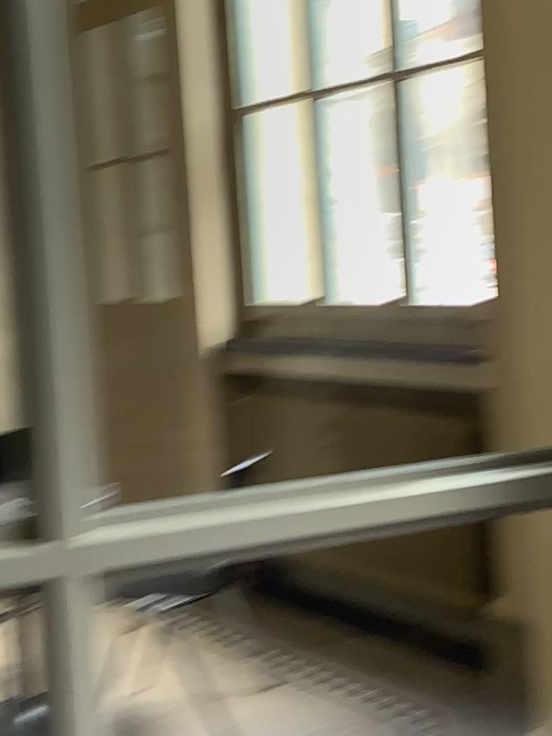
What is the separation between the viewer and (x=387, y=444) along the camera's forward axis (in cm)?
470

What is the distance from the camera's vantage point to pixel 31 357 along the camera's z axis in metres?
1.44

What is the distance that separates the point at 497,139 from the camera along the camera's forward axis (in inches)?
115

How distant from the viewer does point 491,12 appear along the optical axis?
286cm

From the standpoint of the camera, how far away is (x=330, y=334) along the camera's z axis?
16.4ft

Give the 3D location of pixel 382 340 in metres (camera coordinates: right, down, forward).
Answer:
(0.41, -0.11, 4.69)

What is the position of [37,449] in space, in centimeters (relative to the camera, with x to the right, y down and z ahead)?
(-27, 9, 144)

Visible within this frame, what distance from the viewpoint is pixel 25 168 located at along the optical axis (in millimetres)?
1382

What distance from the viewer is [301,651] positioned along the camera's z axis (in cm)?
436

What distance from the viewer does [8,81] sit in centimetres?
137

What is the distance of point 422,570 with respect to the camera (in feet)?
14.9

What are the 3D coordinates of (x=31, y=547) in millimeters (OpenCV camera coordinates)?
(-274, 201, 1411)
